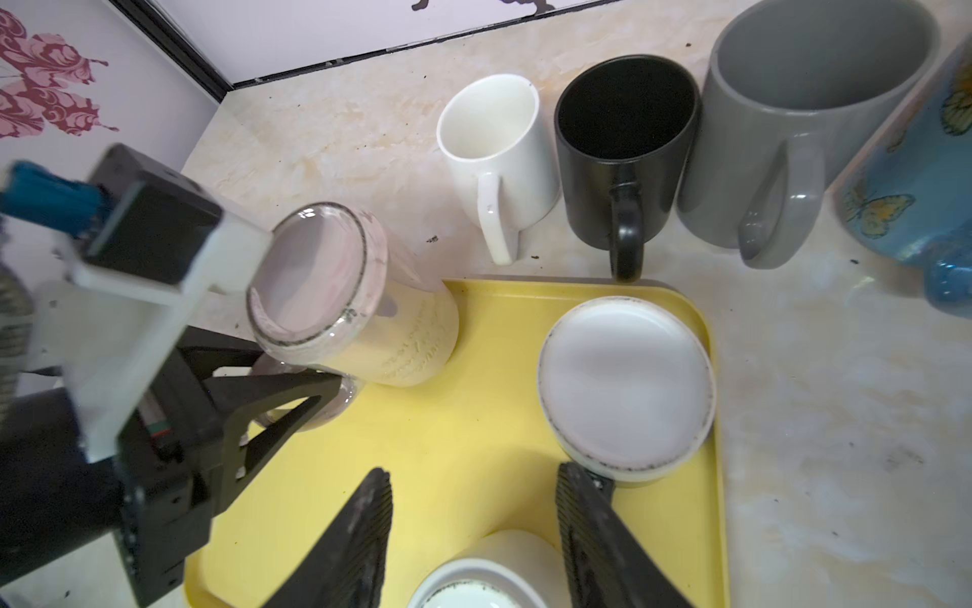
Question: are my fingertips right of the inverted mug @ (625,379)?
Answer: nope

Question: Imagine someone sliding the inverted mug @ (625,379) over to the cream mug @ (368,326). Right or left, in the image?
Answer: left

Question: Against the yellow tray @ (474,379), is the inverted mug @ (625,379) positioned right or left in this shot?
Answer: right

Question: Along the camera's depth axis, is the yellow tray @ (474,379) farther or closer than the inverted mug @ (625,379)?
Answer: farther

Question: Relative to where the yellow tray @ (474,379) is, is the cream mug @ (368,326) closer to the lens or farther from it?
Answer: closer

